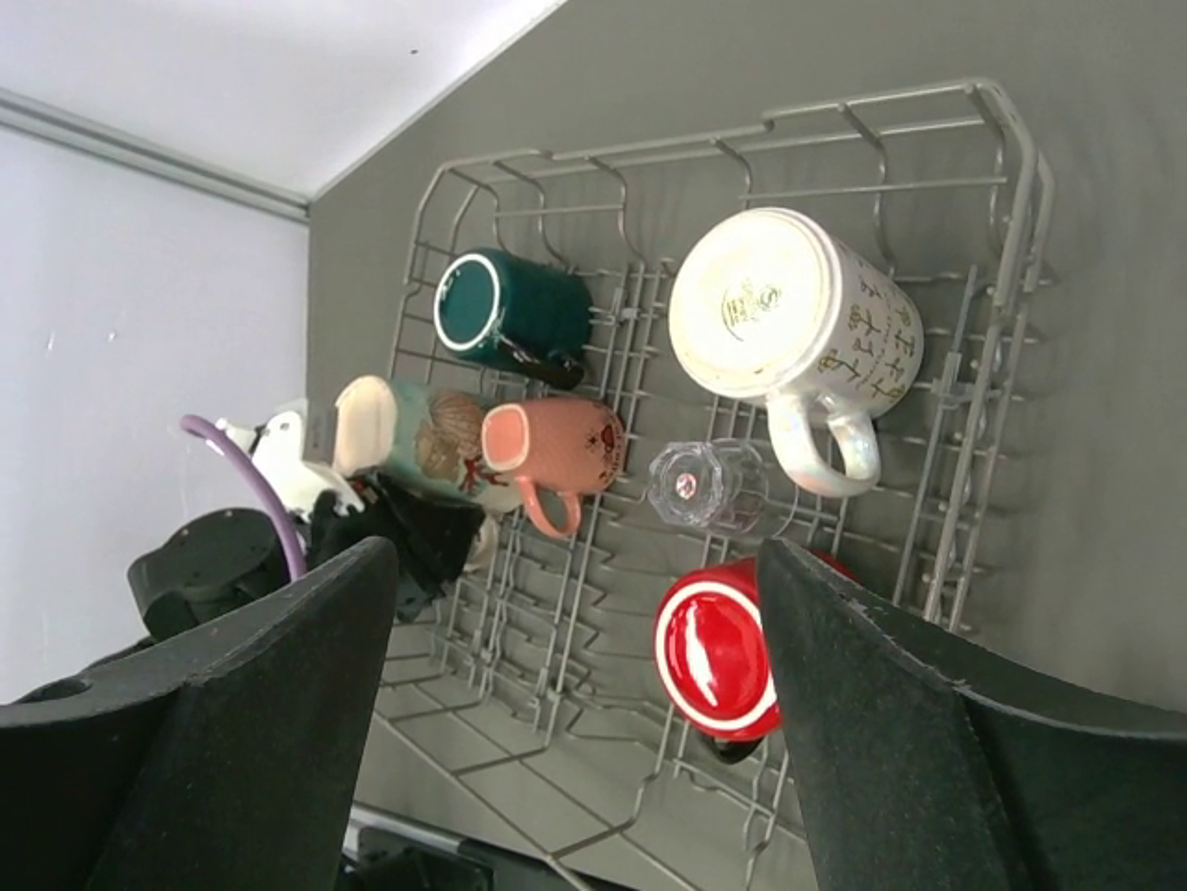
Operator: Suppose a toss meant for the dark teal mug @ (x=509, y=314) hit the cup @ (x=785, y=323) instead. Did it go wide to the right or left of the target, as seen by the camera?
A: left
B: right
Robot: B: right
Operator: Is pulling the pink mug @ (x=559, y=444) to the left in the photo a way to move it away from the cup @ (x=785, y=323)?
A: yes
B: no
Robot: A: yes
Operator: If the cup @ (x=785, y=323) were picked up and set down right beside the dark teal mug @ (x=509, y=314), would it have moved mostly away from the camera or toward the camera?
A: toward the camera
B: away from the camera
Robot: B: away from the camera
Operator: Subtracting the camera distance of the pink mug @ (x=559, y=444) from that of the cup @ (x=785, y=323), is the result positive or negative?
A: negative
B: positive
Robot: A: negative
